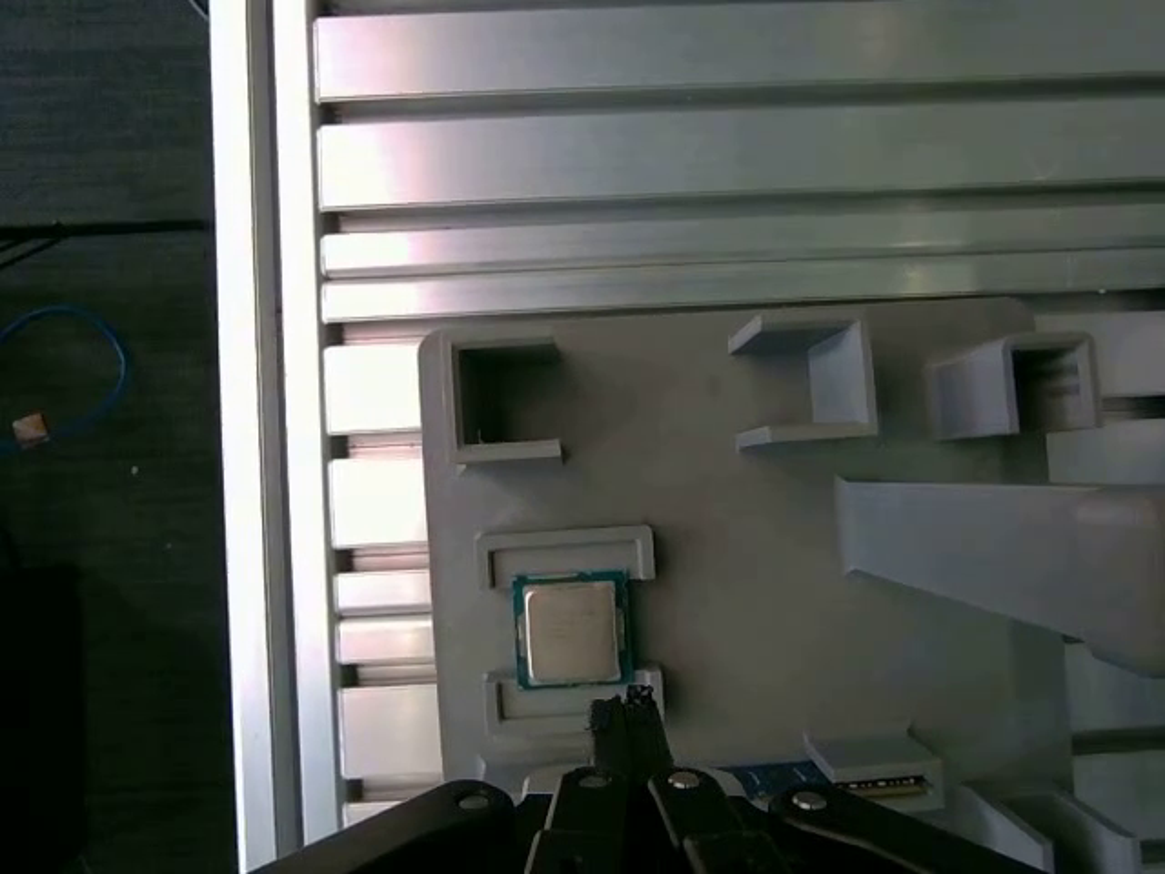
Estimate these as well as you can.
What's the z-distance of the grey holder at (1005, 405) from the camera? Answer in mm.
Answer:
Approximately 212 mm
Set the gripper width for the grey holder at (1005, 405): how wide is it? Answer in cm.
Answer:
Approximately 3 cm
